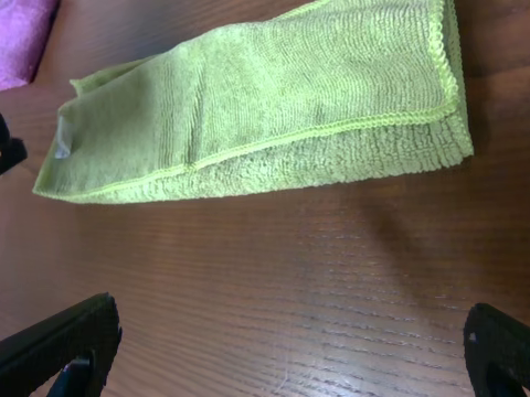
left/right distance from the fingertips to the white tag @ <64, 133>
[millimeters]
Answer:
Left by 176 millimeters
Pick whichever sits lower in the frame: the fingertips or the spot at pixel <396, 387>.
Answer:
The spot at pixel <396, 387>
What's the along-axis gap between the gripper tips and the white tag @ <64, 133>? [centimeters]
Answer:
19.7 centimeters
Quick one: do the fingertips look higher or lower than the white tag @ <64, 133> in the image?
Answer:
Lower
